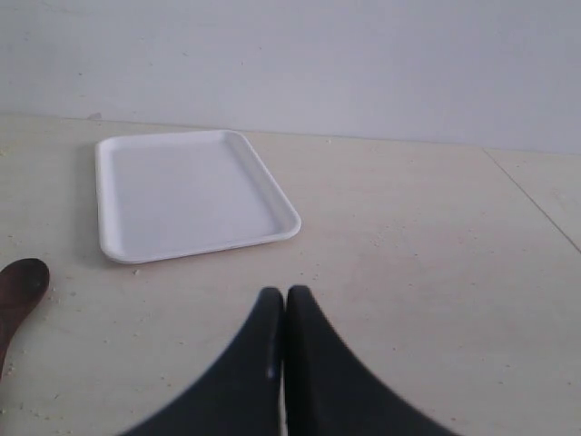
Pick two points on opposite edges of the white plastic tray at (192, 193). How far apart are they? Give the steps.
Actual span ≈ 19.7 cm
Edge pixels: (98, 201), (280, 189)
Span in the image = √((280 - 98)² + (201 - 189)²) = 182 px
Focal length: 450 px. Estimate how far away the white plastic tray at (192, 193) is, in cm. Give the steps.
Distance = focal length × actual span / span in the image = 450 × 19.7 / 182 = 48.7 cm
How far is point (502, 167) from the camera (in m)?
0.66
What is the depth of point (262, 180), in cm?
54.9
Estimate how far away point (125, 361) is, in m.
0.32
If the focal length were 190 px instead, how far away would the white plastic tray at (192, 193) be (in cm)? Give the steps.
Distance = focal length × actual span / span in the image = 190 × 19.7 / 182 = 20.6 cm
